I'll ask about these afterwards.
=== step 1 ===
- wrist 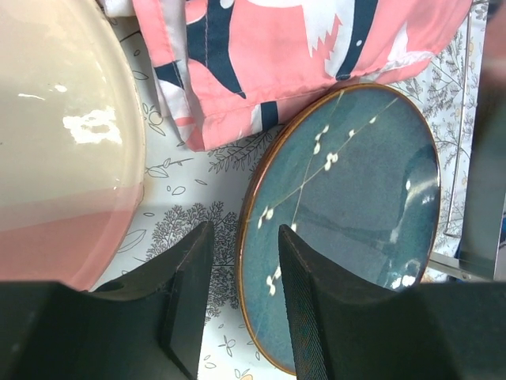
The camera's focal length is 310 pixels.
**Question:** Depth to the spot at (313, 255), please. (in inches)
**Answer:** 4.0 inches

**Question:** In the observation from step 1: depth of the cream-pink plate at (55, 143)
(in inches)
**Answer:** 5.6 inches

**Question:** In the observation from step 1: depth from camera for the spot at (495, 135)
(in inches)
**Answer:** 10.0 inches

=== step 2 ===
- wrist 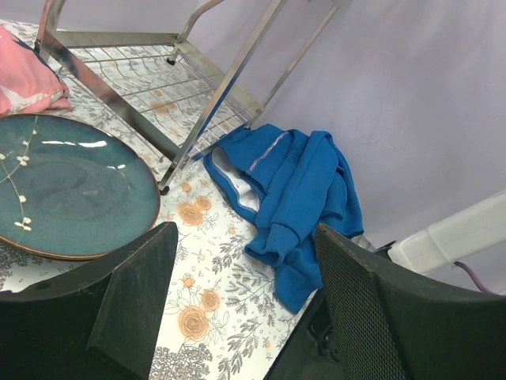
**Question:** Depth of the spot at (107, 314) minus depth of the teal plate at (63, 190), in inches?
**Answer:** -11.2 inches

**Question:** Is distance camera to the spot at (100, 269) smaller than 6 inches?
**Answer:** yes

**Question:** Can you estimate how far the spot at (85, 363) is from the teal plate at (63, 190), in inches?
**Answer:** 13.6 inches

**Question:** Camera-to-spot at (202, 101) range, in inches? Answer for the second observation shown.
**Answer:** 30.0 inches

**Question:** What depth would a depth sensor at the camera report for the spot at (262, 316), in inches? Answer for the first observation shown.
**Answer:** 8.0 inches

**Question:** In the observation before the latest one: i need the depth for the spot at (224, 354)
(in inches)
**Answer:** 9.0 inches

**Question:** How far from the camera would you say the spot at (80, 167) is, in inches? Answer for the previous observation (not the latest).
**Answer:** 5.9 inches

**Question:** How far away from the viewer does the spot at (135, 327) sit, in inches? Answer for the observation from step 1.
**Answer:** 2.0 inches

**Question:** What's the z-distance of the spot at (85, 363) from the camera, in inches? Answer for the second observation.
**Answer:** 2.7 inches

